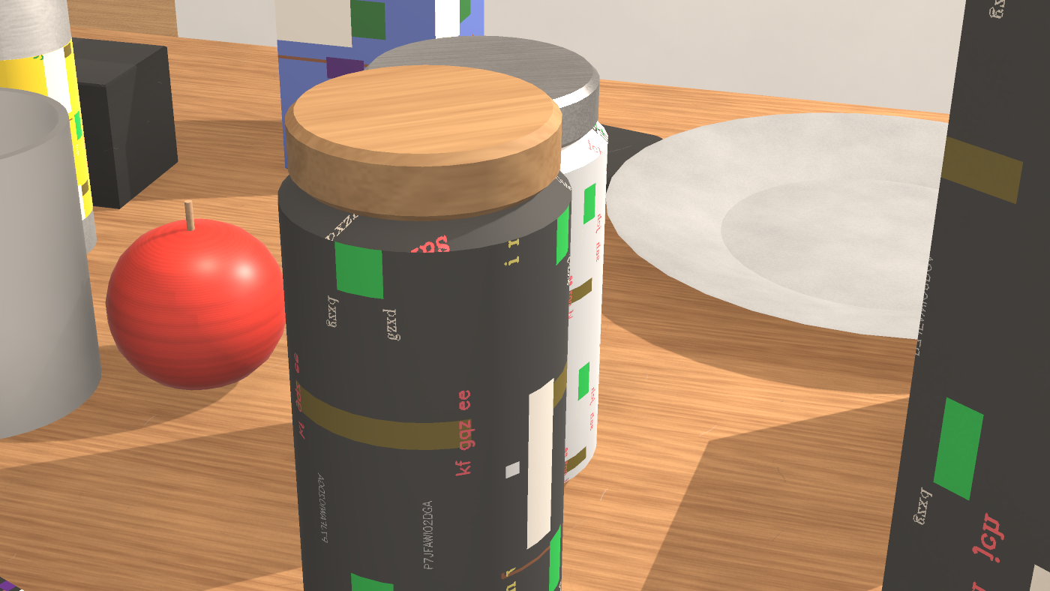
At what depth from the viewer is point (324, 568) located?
36.8cm

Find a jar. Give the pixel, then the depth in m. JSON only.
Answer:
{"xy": [427, 330], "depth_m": 0.326}

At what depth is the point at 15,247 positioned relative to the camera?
1.566ft

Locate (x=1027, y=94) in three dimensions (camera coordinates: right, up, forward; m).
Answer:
(0.080, 0.032, 0.245)

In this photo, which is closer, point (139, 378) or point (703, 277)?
point (139, 378)

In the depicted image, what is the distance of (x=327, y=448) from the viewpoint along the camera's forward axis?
34.9 cm

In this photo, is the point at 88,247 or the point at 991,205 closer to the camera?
the point at 991,205

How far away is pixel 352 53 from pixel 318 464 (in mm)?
351

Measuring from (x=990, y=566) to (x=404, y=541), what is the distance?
0.133m

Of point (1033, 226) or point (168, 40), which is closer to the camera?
point (1033, 226)

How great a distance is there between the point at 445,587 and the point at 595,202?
13.0 centimetres

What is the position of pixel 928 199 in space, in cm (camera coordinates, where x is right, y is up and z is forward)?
(17.6, 4.2, 67.5)

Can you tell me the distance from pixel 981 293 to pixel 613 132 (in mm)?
477

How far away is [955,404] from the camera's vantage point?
0.274m

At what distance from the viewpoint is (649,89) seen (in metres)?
0.812

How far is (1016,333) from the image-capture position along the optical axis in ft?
0.851

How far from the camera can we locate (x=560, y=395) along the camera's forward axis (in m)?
0.359

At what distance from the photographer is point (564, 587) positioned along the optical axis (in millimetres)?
434
